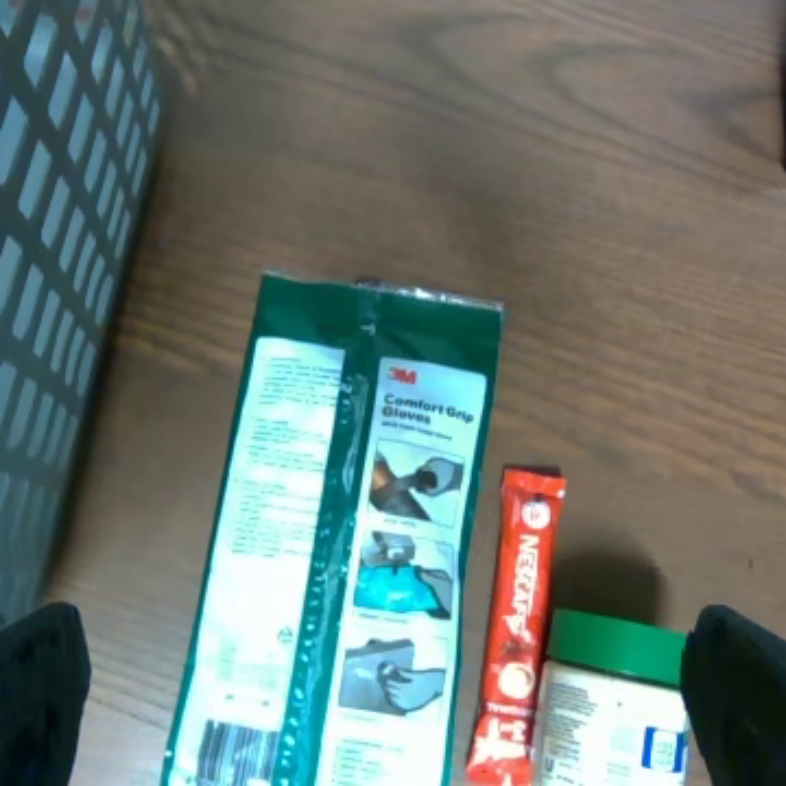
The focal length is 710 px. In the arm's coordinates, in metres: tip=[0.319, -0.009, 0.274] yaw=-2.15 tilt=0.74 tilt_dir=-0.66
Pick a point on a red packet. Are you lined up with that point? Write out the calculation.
Red packet: at (533, 490)
Going straight down, the gripper lands at: (334, 609)
Offset right in the image ~ 0.105 m
Offset up in the image ~ 0.063 m
Image right, in the arm's axes = (cos(yaw), sin(yaw)) = (cos(-2.15), sin(-2.15)) = (-0.547, -0.837)
Image up, in the arm's axes = (-sin(yaw), cos(yaw)) = (0.837, -0.547)
Move = offset right * image right + offset up * image up = 0.105 * (-0.547, -0.837) + 0.063 * (0.837, -0.547) = (-0.005, -0.122) m
New position = tip + move = (0.319, -0.009) + (-0.005, -0.122) = (0.314, -0.131) m
Length of the move = sqrt((-0.005)**2 + (-0.122)**2) = 0.122 m
Lined up (within 0.02 m)? 0.122 >= 0.02, so no
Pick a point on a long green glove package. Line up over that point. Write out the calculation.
Long green glove package: at (319, 680)
Going straight down, the gripper lands at: (334, 609)
Offset right in the image ~ -0.007 m
Offset up in the image ~ -0.033 m
Image right, in the arm's axes = (cos(yaw), sin(yaw)) = (cos(-2.15), sin(-2.15)) = (-0.547, -0.837)
Image up, in the arm's axes = (-sin(yaw), cos(yaw)) = (0.837, -0.547)
Move = offset right * image right + offset up * image up = -0.007 * (-0.547, -0.837) + (-0.033) * (0.837, -0.547) = (-0.024, 0.024) m
New position = tip + move = (0.319, -0.009) + (-0.024, 0.024) = (0.295, 0.015) m
Length of the move = sqrt((-0.024)**2 + 0.024**2) = 0.034 m
Lined up before the move (within 0.02 m)? 0.034 >= 0.02, so no
